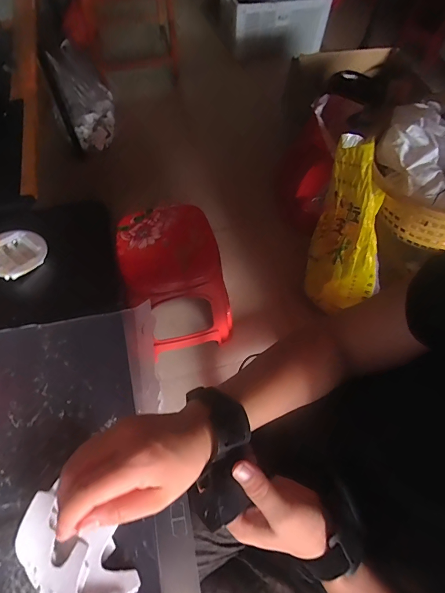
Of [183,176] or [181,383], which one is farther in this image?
[183,176]

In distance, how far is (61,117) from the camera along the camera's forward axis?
1.58m

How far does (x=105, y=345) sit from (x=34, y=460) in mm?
150

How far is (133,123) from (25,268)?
200.7 centimetres

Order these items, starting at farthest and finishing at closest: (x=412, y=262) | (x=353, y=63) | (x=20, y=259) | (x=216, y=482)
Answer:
1. (x=353, y=63)
2. (x=412, y=262)
3. (x=20, y=259)
4. (x=216, y=482)

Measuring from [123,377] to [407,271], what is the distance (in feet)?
3.43

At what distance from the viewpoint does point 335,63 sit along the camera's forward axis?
71.52 inches

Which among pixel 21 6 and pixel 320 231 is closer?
pixel 21 6

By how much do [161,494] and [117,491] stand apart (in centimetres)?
3.5

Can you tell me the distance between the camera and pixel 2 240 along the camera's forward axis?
505 millimetres

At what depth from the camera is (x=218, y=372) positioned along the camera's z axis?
1228mm

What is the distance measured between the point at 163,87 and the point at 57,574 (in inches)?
85.66

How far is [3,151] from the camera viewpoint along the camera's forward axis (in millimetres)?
663

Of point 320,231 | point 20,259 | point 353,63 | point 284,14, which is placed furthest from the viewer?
point 284,14

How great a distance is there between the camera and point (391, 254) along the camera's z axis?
115.0 cm

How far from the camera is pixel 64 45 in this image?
1547 mm

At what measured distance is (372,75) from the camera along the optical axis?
5.664ft

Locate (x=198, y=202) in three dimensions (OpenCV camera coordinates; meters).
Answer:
(-0.171, -0.664, 2.385)

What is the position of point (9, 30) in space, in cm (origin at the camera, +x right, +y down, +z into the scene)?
(-50.9, -63.5, 80.4)

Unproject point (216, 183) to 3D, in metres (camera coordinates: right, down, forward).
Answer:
(-0.041, -0.763, 2.276)

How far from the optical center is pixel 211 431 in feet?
0.91

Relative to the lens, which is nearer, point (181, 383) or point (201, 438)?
point (201, 438)

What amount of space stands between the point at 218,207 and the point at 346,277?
145.3cm
